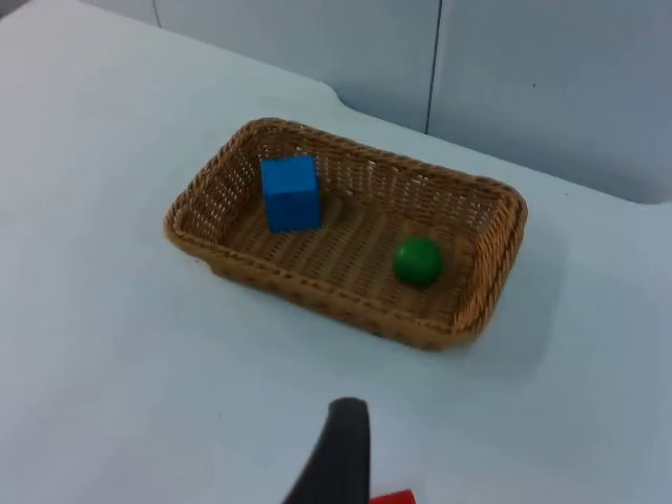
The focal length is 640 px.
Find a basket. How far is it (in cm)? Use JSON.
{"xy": [324, 289], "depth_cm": 50.5}
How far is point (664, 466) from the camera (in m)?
0.481
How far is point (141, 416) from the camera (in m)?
0.513
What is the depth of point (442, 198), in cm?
59.9
